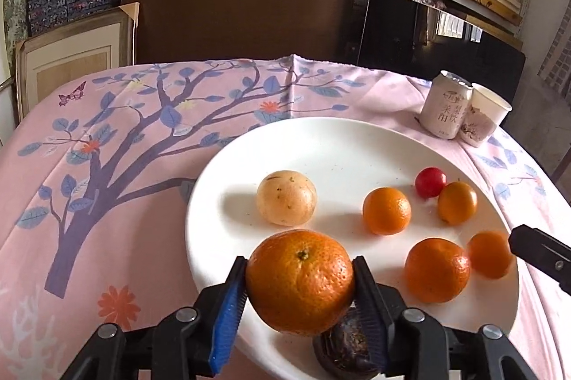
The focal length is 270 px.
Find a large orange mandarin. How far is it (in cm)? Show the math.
Position in the image: (299, 273)
Opposite edges: (245, 272), (353, 290)
Size in pixels = √((353 − 245)² + (290 − 272)²) = 109 px
True size ≈ 4.3 cm
Depth = focal length × true size ÷ size in pixels = 270 × 4.3 ÷ 109 = 10.7 cm
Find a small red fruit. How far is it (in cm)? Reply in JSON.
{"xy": [429, 182], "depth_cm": 22.9}
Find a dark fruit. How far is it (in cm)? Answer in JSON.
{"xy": [341, 347], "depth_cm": 11.5}
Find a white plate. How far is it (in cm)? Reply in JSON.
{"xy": [348, 158], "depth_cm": 26.3}
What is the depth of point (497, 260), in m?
0.158
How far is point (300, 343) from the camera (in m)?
0.129
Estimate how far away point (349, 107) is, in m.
0.361
